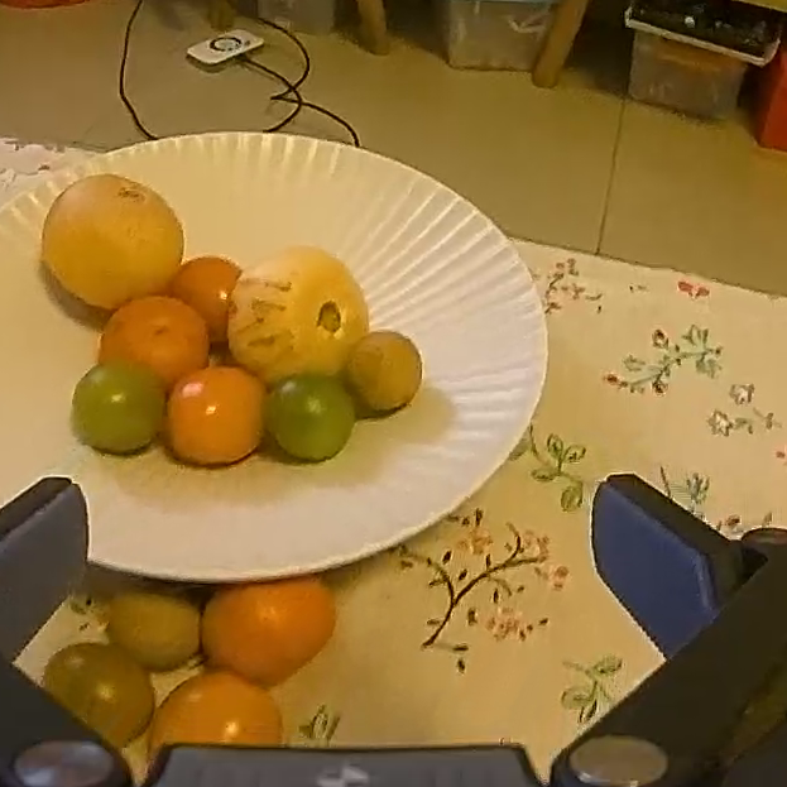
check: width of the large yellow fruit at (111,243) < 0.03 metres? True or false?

false

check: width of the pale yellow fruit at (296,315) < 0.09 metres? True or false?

true

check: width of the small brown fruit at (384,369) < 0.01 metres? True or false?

false

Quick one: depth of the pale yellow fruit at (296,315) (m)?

Roughly 0.305 metres from the viewpoint.

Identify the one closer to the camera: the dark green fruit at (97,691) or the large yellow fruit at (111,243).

Closer: the dark green fruit

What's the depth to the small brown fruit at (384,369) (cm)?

It's 29.8 centimetres away.

